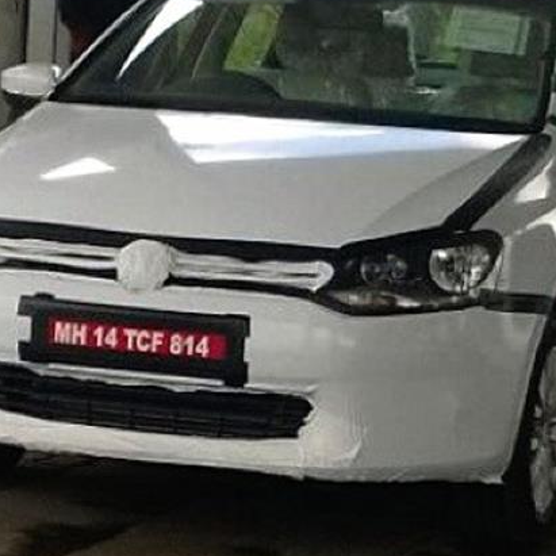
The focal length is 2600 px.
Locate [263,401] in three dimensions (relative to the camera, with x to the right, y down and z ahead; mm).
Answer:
(-38, 316, 6669)

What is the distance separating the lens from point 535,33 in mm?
8029

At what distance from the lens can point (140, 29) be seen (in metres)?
8.36

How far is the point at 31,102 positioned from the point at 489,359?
7.03 feet

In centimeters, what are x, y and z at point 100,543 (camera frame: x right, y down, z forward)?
(-48, 72, 710)

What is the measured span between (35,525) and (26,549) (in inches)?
12.4

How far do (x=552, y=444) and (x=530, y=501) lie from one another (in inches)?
11.2

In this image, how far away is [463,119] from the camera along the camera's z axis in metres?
7.66

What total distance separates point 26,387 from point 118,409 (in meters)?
0.27

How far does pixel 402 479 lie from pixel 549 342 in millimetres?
696

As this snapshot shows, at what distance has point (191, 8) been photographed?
8.40m

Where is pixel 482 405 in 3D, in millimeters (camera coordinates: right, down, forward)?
(533, 332, 6780)

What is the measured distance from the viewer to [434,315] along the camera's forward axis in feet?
21.9

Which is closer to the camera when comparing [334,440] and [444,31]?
[334,440]

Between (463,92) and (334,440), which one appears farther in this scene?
(463,92)

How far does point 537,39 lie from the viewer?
7998mm

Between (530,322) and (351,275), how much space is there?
0.58 m

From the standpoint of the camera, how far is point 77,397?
6.79 metres

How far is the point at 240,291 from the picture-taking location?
665cm

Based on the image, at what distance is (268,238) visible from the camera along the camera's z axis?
263 inches
